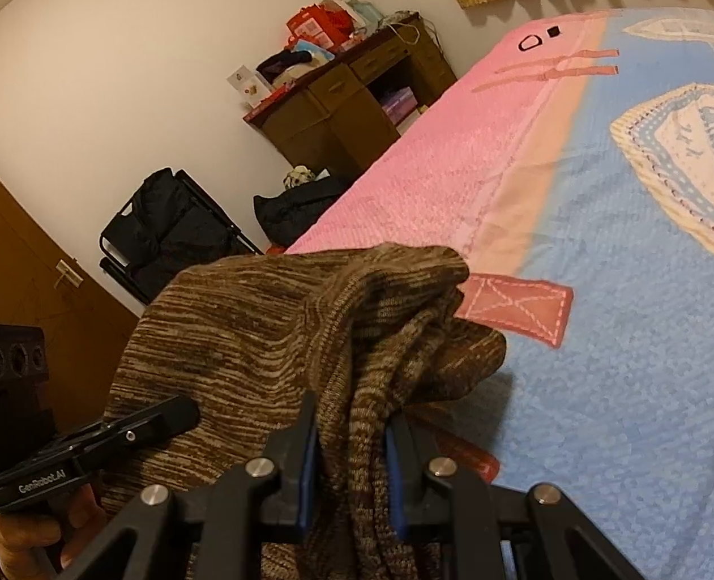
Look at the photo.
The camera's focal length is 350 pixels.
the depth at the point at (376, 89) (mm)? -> 1704 millimeters
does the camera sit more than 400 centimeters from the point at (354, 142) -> no
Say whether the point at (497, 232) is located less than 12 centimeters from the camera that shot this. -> no
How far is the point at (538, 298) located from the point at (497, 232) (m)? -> 0.074 meters
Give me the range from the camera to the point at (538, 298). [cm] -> 18.1 centimeters
